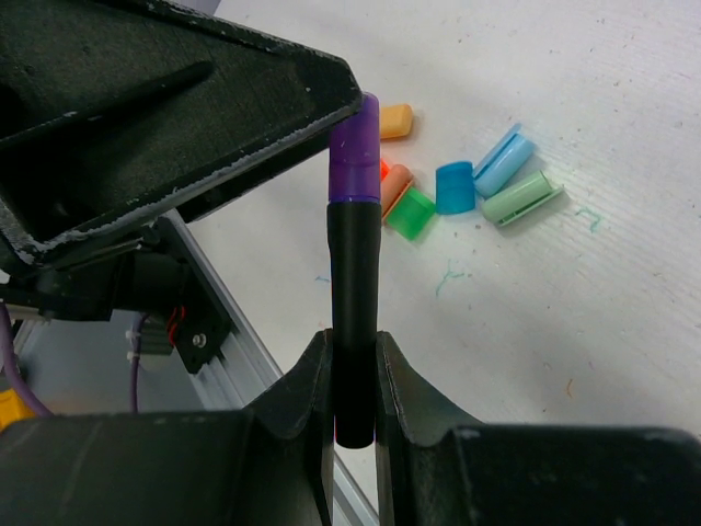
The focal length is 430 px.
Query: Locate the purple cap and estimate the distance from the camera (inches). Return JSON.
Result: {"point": [355, 148], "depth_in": 4.8}
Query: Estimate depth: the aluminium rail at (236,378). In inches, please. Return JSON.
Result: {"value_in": 15.2}
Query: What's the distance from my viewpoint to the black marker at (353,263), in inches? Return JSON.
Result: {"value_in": 4.8}
